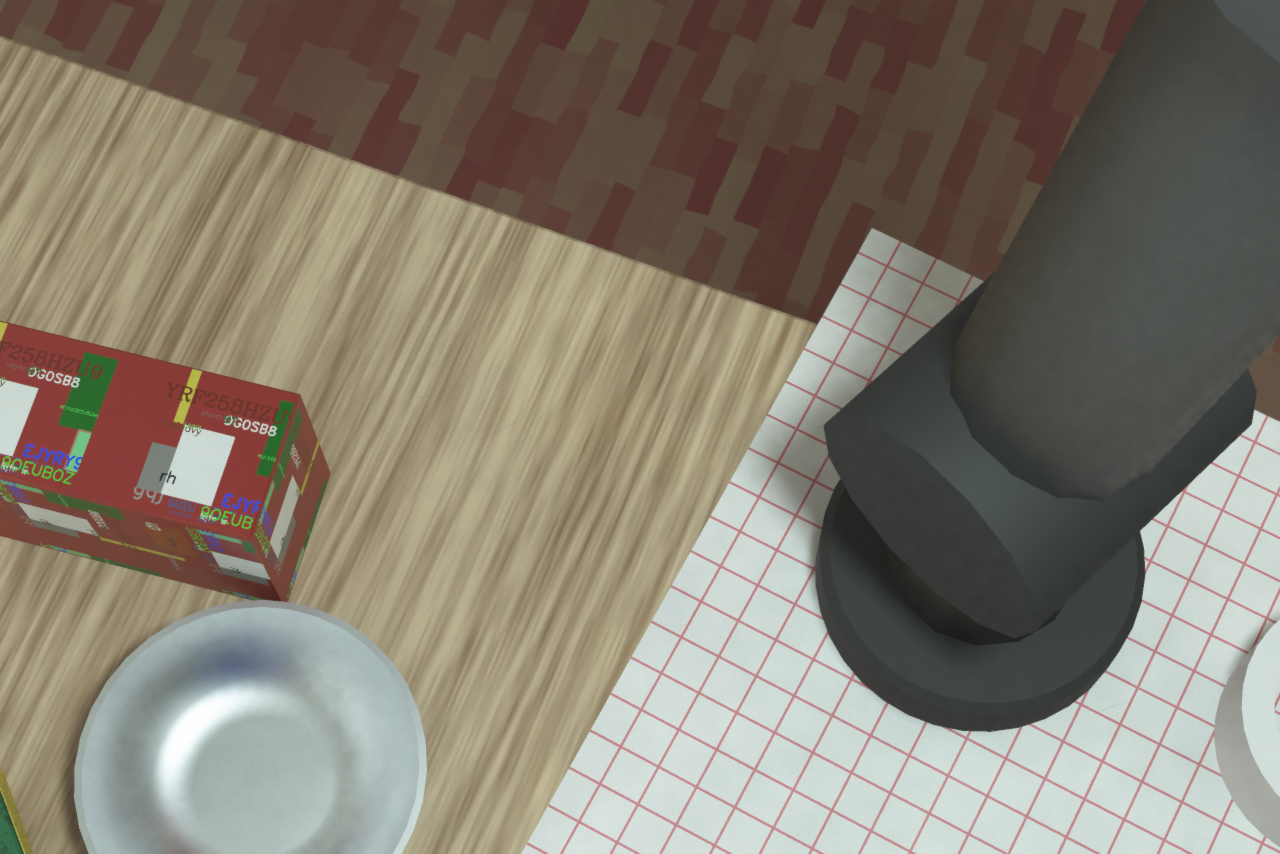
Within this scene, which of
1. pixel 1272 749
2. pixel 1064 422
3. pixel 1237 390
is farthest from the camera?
pixel 1272 749

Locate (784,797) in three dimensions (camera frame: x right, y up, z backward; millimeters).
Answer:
(59, -150, -936)

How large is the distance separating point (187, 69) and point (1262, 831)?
1.325 metres

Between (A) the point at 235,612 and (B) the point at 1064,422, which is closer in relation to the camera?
(B) the point at 1064,422

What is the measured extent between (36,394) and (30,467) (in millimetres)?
30

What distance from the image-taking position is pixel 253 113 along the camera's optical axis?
1971 millimetres

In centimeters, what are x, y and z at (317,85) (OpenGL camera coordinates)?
(-27.7, 29.3, -198.0)

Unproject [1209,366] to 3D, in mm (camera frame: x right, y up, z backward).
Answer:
(154, 16, -626)

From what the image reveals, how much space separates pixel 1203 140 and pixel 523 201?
1446mm

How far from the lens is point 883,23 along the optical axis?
6.556 ft

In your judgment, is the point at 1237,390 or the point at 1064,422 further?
the point at 1237,390

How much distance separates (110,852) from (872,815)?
0.303 m

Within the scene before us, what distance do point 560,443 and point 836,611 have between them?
14.6 cm

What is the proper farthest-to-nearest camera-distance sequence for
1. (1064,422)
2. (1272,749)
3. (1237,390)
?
(1272,749) > (1237,390) > (1064,422)

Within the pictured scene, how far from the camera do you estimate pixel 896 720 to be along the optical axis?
947 mm

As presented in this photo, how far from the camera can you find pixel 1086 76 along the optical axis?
1.978 metres

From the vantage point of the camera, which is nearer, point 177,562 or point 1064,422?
point 1064,422

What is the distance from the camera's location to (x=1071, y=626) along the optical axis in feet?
3.033

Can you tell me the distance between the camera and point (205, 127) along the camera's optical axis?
1050mm

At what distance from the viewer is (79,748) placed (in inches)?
35.91

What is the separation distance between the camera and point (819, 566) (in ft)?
3.084

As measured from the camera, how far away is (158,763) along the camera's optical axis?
93.7 centimetres

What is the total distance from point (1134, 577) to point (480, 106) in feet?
3.749
